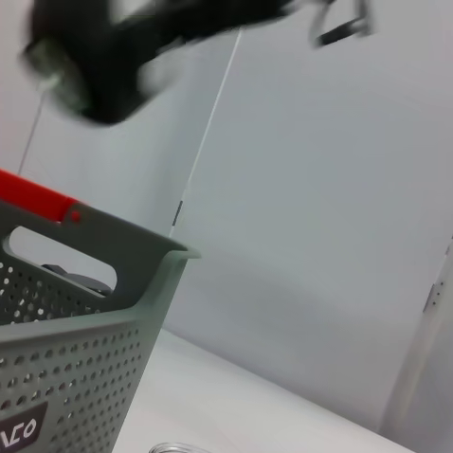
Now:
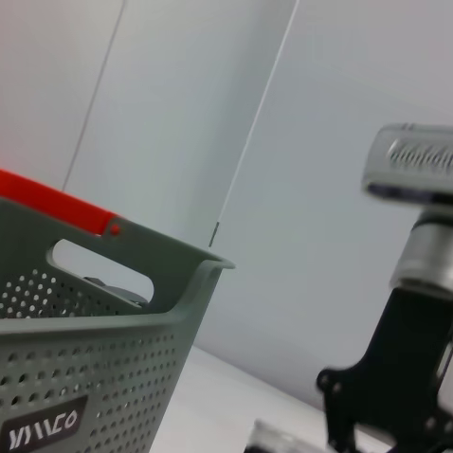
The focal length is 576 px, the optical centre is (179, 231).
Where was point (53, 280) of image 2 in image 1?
[10, 269]
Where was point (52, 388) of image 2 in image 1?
[8, 398]
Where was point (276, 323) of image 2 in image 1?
[240, 303]
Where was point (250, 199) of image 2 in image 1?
[214, 178]
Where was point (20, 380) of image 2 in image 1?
out of view
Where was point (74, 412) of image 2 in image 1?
[33, 421]
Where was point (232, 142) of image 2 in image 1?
[195, 120]
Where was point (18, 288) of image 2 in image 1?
out of view
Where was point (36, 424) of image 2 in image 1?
out of view
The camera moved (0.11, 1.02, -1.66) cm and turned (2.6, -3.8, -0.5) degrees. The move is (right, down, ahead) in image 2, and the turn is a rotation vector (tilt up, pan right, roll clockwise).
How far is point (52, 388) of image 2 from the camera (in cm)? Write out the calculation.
In image 1: (8, 398)
Lens distortion: small
Corrected for the turn = (8, 398) rotated by (-2.6, 3.8, 0.5) degrees = (45, 422)
Shift in y = 422 - 388 = 34 px
Pixels from centre = 422 - 231 = 191 px
Depth = (focal length * move down - pixels from centre * move ahead) / shift = (576 * 1.02 - 191 * (-1.66)) / 34 = (587.52 - (-317.06)) / 34 = 904.58 / 34 = 26.6 cm
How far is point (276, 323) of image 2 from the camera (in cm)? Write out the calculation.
In image 1: (240, 303)
Lens distortion: small
Corrected for the turn = (240, 303) rotated by (-2.6, 3.8, 0.5) degrees = (279, 331)
Shift in y = 331 - 323 = 8 px, too small to triangulate
Estimated depth: about 87.0 cm
